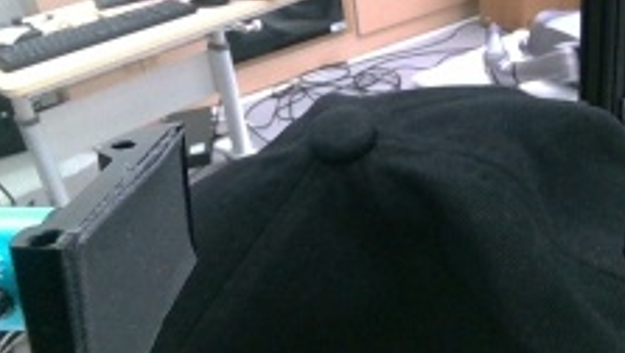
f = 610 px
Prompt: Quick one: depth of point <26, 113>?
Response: The camera is 151.4 cm from point <26, 113>.

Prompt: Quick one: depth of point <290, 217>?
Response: The camera is 14.7 cm from point <290, 217>.

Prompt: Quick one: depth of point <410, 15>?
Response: The camera is 290.1 cm from point <410, 15>.

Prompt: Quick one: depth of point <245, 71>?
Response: The camera is 263.2 cm from point <245, 71>.

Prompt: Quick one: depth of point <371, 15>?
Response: The camera is 280.5 cm from point <371, 15>.

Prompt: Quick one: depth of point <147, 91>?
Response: The camera is 176.1 cm from point <147, 91>.

